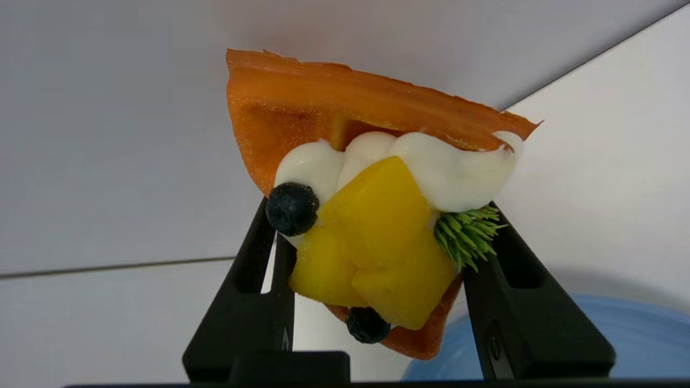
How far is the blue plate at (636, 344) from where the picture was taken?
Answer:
Approximately 144mm.
